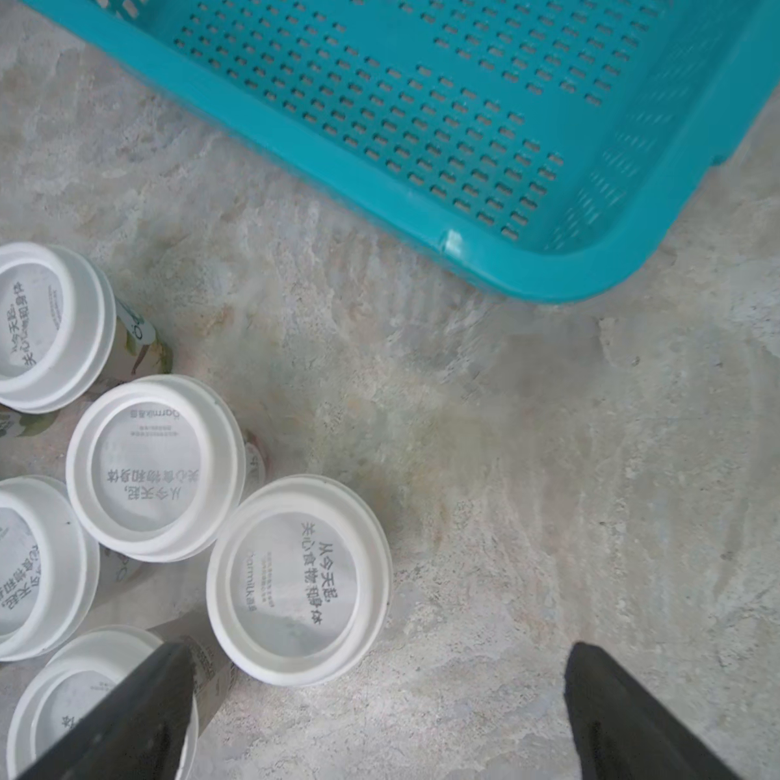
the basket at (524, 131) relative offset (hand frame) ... 7.9 centimeters to the right, 10.8 centimeters up and 22.2 centimeters forward
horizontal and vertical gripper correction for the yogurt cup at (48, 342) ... 14.9 centimeters to the left and 2.6 centimeters up
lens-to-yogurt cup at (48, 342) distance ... 19.4 centimeters
